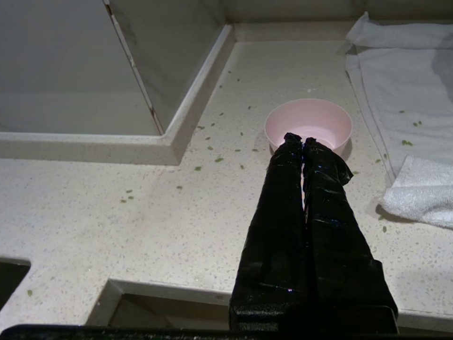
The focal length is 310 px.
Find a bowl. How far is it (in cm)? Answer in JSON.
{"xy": [317, 115], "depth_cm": 45.7}
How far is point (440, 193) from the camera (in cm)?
33.4
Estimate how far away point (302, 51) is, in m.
0.638
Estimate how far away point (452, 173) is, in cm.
35.4
